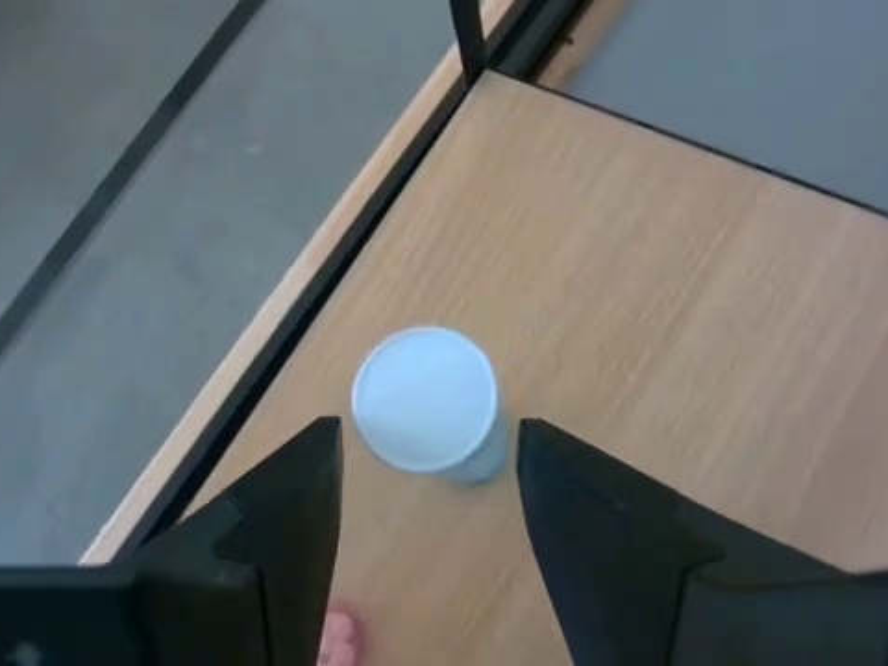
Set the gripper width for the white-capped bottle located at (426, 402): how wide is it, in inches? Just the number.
1.0

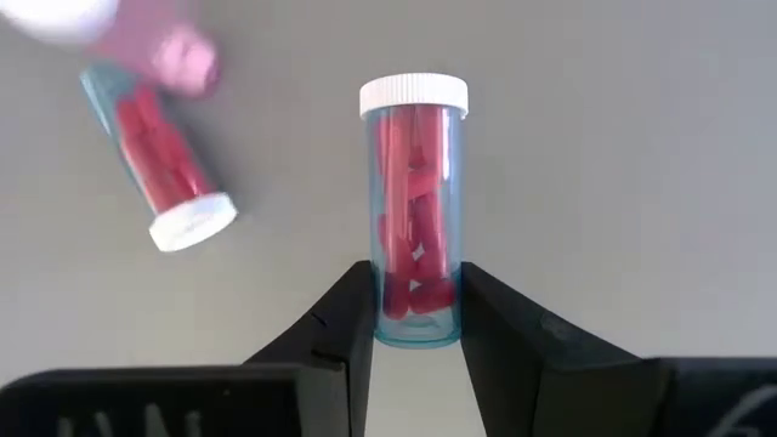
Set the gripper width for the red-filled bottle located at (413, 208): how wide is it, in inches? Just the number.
0.9

